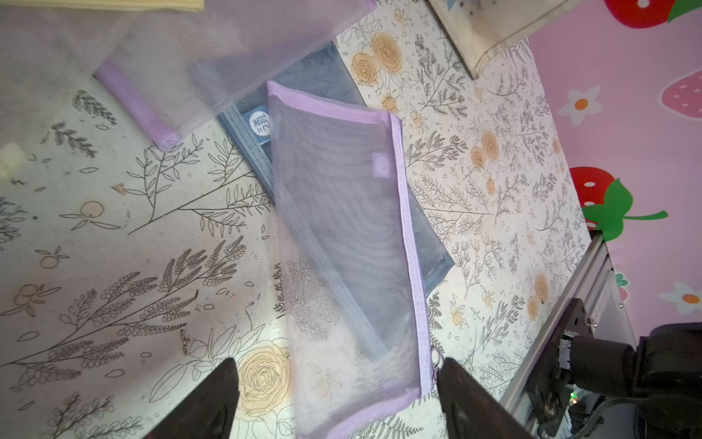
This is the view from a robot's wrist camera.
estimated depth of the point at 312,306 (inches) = 6.8
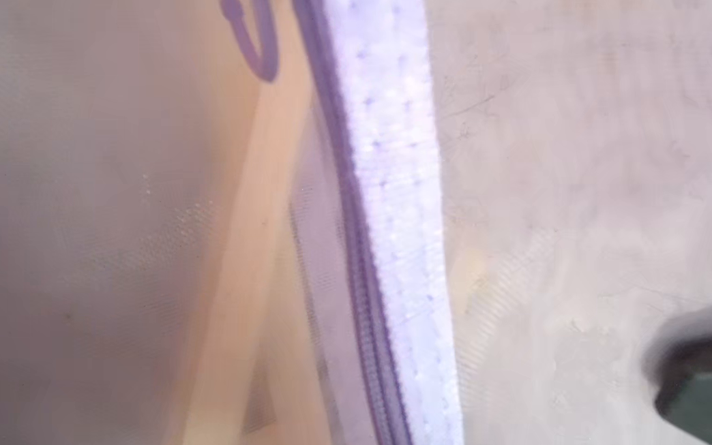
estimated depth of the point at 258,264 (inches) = 5.4
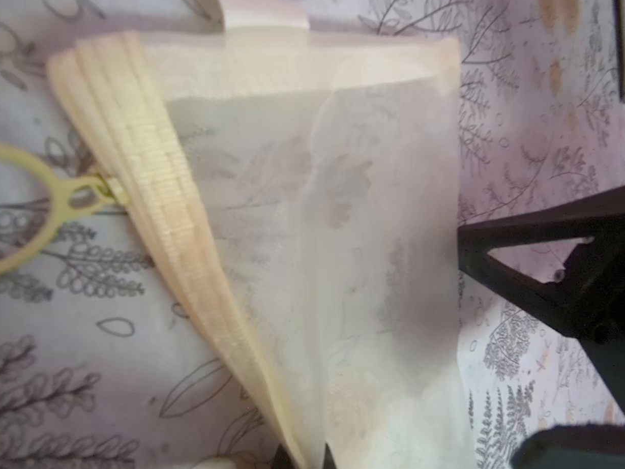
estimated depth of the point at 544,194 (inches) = 8.3
